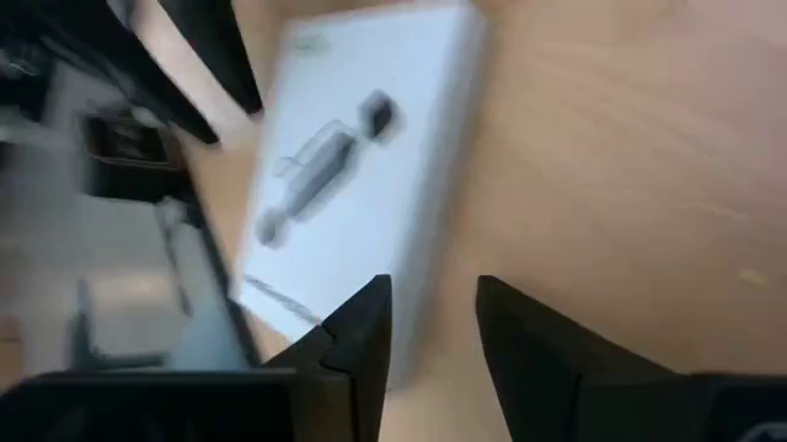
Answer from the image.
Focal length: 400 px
Q: After going 2 centimetres forward, am I still short of the white Acer box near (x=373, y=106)? Yes or no?
A: Yes
Q: How big is the sideways gap from the hand to the white Acer box, and which way?
A: Left 1.7 centimetres
Q: On the wrist camera, does the arm need to shift up or down to be pointed dead at the white Acer box?
A: Up
